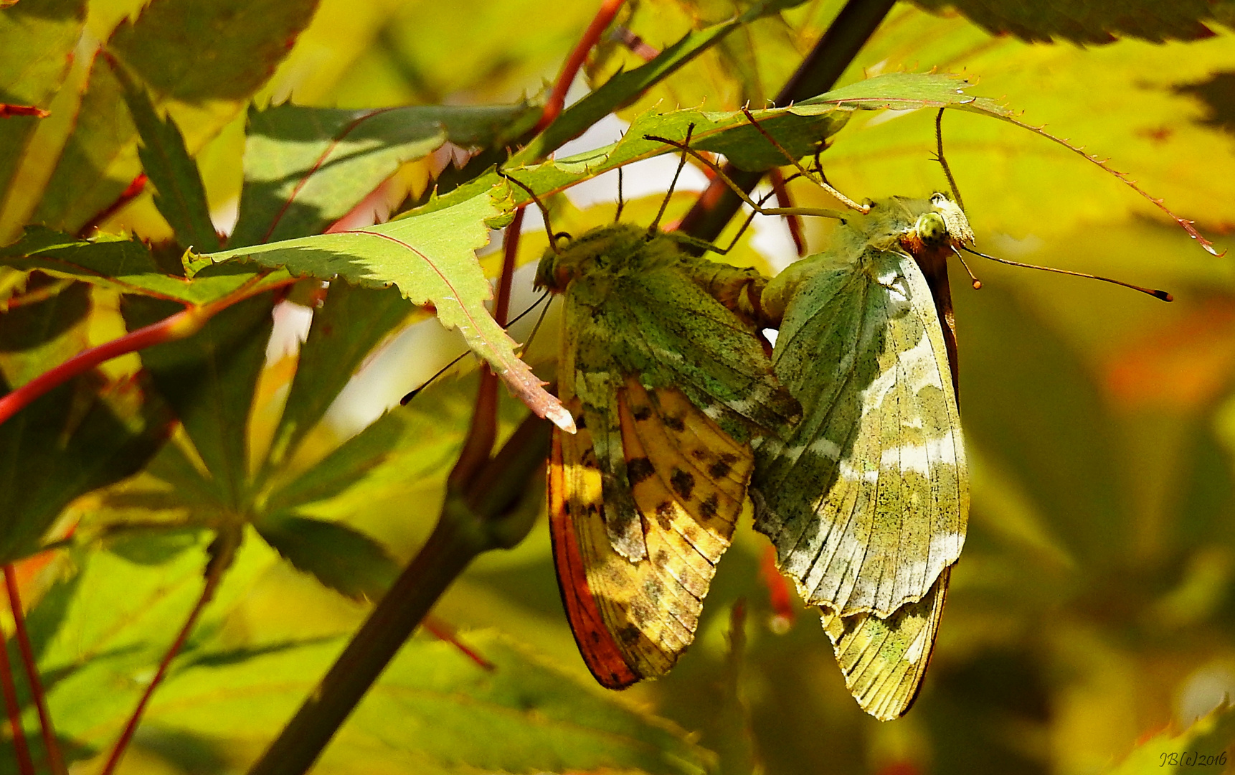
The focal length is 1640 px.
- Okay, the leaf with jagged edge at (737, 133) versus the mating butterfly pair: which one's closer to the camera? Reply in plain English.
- The leaf with jagged edge, it seems.
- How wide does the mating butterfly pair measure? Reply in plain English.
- 1.3 inches
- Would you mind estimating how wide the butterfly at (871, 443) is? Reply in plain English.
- I'd estimate 0.6 inches.
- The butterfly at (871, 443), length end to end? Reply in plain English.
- Around 1.6 inches long.
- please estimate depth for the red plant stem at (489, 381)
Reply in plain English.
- I'd estimate 4.8 inches.
